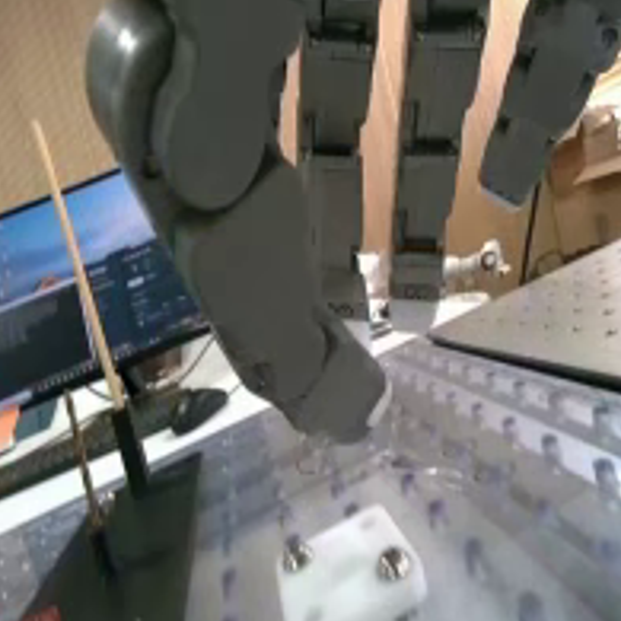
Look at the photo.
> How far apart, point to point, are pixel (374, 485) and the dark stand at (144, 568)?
9.6cm
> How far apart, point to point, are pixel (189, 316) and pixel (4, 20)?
249.1cm
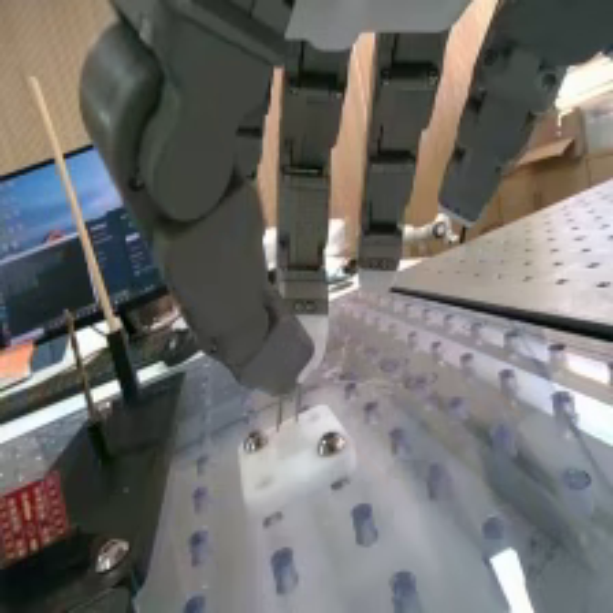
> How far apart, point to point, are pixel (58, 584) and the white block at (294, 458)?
7.7cm
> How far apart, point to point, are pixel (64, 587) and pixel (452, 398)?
13.8cm
